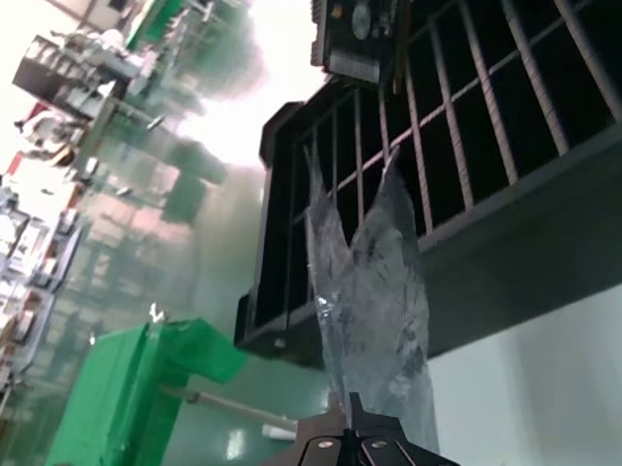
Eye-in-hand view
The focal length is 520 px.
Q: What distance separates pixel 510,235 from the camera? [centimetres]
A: 35.6 centimetres.
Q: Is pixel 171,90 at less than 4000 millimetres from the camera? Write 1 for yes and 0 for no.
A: 0
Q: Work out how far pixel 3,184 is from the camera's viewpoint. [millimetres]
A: 7142 millimetres.
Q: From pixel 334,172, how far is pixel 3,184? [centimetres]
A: 788.8 centimetres.
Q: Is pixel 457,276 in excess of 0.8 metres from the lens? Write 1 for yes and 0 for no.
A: 0
